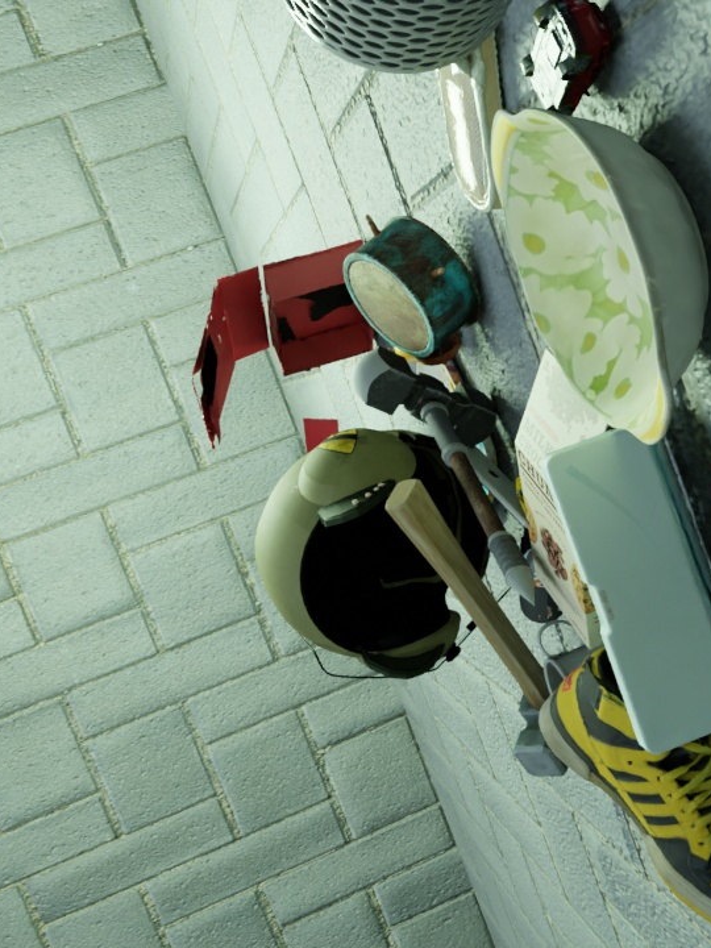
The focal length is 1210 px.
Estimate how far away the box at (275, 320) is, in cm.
148.9
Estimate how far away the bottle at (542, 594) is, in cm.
115.0
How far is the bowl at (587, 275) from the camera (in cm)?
69.5
